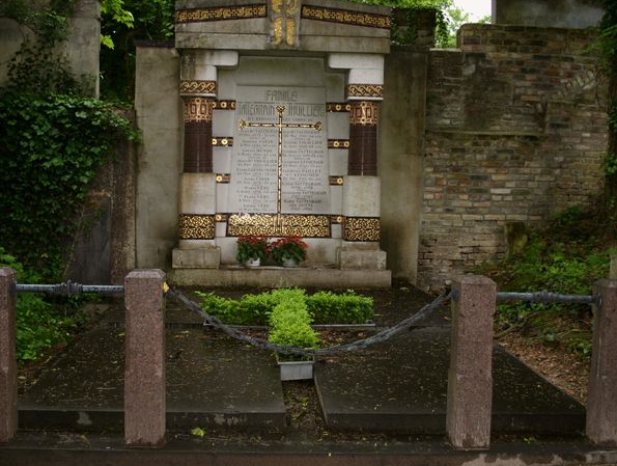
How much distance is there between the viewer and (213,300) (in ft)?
23.4

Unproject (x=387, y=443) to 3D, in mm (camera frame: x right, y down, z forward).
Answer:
(536, 1433, 4602)

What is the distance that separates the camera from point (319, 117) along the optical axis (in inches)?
410

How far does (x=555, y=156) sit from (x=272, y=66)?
4966 mm

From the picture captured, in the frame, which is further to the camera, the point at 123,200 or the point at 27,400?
the point at 123,200

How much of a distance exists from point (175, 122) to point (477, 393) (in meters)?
7.03

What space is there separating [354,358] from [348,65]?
5.11 meters

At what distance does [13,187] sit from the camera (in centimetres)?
911

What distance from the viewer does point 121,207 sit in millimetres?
9889

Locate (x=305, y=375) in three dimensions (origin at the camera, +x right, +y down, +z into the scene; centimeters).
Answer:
(-3, 121, 574)

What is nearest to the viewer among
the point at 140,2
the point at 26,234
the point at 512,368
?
the point at 512,368

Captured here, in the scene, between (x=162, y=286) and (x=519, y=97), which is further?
(x=519, y=97)

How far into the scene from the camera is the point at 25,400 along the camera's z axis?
16.1ft

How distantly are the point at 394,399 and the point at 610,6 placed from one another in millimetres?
7297

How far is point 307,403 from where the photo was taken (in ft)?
17.4

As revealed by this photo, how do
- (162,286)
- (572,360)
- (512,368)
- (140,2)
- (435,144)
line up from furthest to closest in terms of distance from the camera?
(140,2) → (435,144) → (572,360) → (512,368) → (162,286)

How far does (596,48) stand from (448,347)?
6107mm

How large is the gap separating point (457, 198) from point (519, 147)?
136 cm

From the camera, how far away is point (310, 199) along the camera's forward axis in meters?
10.5

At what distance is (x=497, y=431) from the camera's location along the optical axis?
4856mm

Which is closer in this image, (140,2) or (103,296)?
(103,296)

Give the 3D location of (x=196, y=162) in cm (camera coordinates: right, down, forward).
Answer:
(-163, -102, 980)

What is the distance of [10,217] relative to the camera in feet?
29.9
